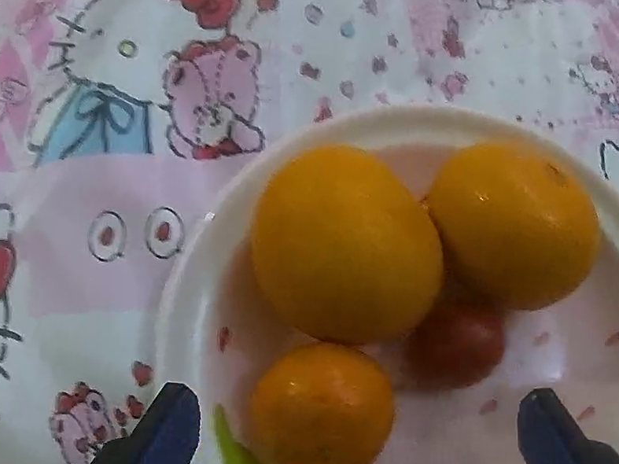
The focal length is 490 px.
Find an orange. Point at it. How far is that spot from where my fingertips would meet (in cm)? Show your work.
Where the fingertips would meet: pixel (356, 391), depth ≈ 13.1 cm
Orange: pixel (343, 244), depth ≈ 13.3 cm
Ahead = object depth - fingertip depth = 13.3 - 13.1 = 0.2 cm
Right of the fingertips ≈ -0.4 cm
Down from the fingertips ≈ -4.0 cm
Straight-line distance = √(ahead² + right² + down²) = √(0.2² + (-0.4)² + (-4.0)²) = 4.0 cm
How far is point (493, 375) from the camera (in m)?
0.176
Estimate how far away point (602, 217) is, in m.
0.184
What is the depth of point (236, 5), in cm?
20.1
